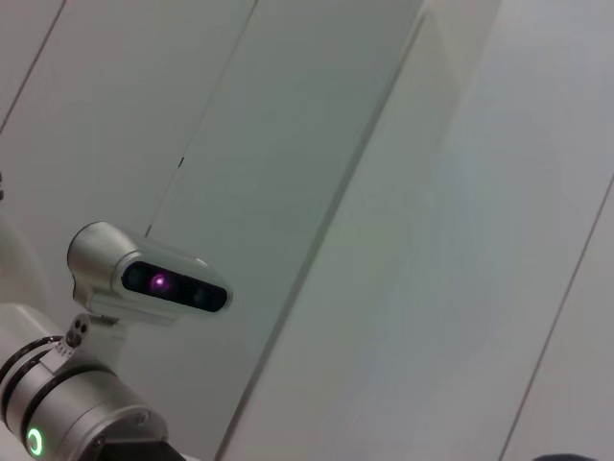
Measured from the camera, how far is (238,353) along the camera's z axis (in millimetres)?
1177

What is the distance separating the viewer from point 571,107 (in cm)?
68.3

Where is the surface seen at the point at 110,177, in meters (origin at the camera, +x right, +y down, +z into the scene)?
(-0.367, -0.099, 1.057)

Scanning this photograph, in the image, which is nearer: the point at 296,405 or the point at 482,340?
the point at 482,340

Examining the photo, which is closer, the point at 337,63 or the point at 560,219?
the point at 560,219

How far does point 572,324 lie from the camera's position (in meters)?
0.57

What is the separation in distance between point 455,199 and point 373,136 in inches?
14.21

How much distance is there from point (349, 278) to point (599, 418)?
0.54 metres

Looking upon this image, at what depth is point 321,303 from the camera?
1054mm

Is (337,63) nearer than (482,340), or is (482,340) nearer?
(482,340)

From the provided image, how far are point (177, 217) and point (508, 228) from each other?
2.157ft

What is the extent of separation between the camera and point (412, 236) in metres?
0.88

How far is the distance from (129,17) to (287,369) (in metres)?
0.69

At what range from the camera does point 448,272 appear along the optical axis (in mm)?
766

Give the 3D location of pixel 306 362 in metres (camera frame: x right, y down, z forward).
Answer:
(-0.012, 0.228, 1.014)

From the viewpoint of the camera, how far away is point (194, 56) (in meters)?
1.09

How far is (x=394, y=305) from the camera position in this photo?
84.4 cm

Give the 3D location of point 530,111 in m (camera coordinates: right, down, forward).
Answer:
(0.276, -0.153, 0.746)

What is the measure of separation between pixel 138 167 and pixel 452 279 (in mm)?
627

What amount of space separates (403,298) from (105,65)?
654mm

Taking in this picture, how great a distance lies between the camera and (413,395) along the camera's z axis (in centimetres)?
73.2
